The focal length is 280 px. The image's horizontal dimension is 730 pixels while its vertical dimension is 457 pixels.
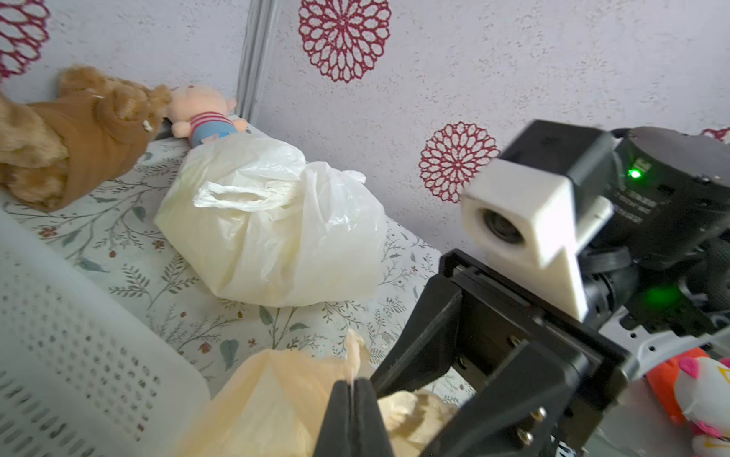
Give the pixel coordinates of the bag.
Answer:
(272, 404)

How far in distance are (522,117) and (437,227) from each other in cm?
28.7

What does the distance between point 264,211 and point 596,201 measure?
0.288m

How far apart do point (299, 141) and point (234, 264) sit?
504 millimetres

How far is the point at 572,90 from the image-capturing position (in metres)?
0.520

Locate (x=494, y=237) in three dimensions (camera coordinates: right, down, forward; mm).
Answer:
(51, 3, 112)

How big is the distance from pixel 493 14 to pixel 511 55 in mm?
75

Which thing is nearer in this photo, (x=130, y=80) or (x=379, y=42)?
(x=130, y=80)

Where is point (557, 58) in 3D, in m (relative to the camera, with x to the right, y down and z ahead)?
(0.340, -0.280, 0.509)

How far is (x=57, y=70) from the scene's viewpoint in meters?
0.364

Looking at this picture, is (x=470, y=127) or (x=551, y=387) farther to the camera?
(x=470, y=127)

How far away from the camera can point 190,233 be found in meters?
0.316

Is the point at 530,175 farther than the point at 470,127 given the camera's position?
No

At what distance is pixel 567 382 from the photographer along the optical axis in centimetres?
11.3

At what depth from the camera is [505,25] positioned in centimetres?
51.6

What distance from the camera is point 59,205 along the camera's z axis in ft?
1.024

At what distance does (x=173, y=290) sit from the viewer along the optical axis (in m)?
0.326

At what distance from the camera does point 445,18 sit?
21.29 inches
